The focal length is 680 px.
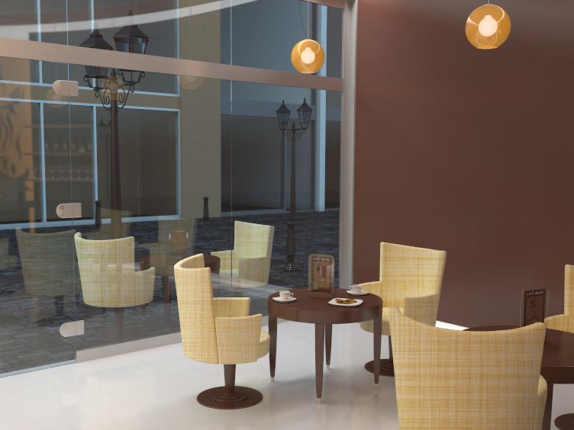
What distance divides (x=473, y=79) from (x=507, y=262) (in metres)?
1.76

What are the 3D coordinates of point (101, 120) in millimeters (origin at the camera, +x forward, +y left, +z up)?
(5748, 1572, 797)

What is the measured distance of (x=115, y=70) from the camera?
19.0 feet

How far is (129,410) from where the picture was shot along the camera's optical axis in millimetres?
4636

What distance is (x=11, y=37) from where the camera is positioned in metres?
5.23

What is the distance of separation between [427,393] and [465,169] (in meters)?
3.88

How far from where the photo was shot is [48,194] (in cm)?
549

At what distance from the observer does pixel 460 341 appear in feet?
9.63

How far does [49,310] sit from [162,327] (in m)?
1.10

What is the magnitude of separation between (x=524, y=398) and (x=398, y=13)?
200 inches

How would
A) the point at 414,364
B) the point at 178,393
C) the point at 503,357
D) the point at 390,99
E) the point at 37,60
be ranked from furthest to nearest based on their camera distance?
the point at 390,99
the point at 37,60
the point at 178,393
the point at 414,364
the point at 503,357

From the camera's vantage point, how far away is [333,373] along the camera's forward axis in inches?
215

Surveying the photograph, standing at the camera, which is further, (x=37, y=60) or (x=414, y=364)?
(x=37, y=60)

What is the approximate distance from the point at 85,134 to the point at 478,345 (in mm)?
3918

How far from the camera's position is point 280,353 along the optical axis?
605 centimetres

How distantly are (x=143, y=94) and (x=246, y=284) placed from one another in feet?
7.10

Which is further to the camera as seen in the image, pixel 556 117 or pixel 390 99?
pixel 390 99

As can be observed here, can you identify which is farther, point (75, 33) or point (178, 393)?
point (75, 33)

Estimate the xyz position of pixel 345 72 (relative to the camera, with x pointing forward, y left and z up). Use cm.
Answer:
(761, -65, 159)

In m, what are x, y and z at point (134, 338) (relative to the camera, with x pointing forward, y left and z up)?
(6.08, 1.37, -1.12)

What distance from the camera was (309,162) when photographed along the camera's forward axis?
7.36 m

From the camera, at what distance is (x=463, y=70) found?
6.55 metres

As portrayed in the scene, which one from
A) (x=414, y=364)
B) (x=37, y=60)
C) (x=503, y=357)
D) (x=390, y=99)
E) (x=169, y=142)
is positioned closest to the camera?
(x=503, y=357)
